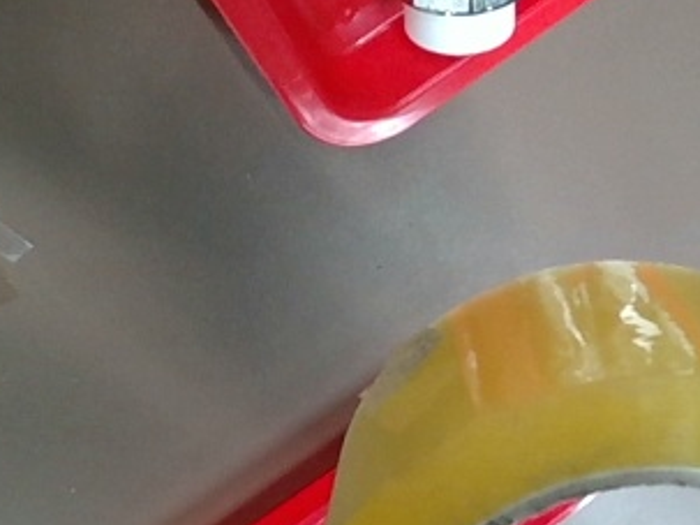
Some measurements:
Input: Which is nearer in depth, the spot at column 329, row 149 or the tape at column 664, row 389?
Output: The tape at column 664, row 389
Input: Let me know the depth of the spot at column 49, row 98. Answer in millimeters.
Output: 311 mm
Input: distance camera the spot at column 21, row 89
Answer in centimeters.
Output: 30.5 cm
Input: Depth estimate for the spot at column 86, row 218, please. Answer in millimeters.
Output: 352 mm
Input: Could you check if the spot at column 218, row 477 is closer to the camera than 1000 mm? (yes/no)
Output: Yes
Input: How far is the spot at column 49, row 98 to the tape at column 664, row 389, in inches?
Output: 9.9 in
